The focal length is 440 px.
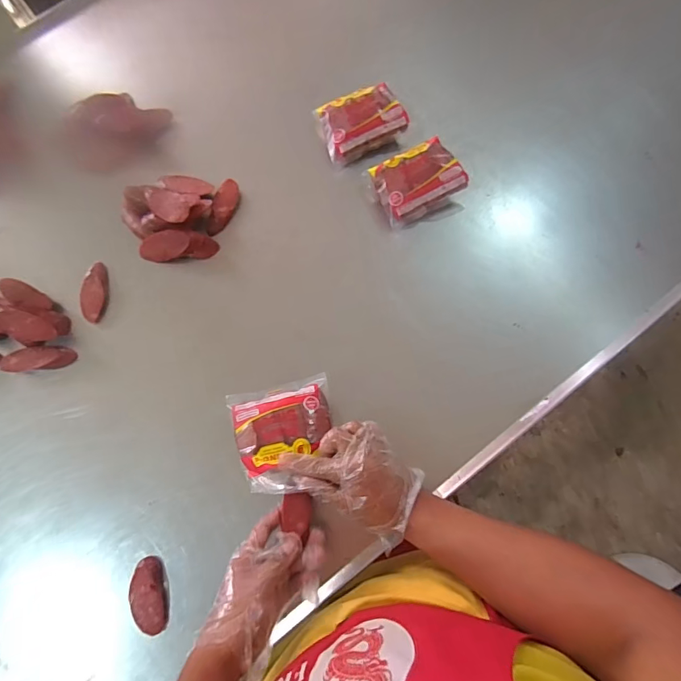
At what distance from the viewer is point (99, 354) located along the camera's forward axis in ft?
2.213

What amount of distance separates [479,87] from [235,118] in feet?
1.391

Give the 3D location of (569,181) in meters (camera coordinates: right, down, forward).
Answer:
(0.370, -0.256, 0.709)

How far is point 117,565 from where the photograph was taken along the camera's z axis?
24.01 inches

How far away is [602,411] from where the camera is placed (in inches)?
56.27

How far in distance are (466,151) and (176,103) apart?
20.29 inches

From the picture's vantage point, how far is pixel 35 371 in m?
0.662

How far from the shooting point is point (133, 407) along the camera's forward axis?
26.30 inches

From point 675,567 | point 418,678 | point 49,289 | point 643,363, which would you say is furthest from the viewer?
point 643,363

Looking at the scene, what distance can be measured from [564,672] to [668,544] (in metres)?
1.280

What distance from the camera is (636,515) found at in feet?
4.401

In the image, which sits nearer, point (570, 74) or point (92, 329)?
point (92, 329)

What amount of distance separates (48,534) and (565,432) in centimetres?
137.4

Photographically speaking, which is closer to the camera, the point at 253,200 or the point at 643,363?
the point at 253,200

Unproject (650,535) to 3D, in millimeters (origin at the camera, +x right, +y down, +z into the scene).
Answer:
(930, 586, 1320)

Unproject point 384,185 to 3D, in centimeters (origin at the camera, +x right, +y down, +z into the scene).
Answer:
(6.7, -23.6, 67.0)

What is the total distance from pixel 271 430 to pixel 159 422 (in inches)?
7.53

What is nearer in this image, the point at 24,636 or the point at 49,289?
the point at 24,636

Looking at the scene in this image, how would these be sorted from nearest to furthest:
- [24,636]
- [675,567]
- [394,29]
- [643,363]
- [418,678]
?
[418,678], [24,636], [394,29], [675,567], [643,363]

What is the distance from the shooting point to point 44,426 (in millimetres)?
656

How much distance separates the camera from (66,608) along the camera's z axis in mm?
605

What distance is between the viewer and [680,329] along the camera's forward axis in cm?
148.8

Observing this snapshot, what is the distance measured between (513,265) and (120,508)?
719 mm
